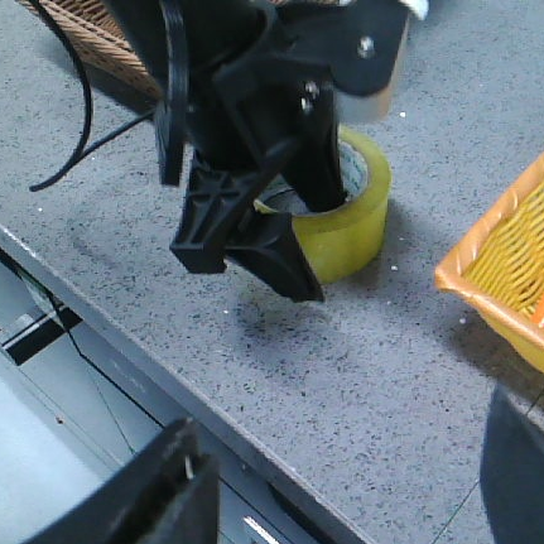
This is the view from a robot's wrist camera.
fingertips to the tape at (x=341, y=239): 26.4 cm
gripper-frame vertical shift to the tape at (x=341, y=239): down by 3.2 cm
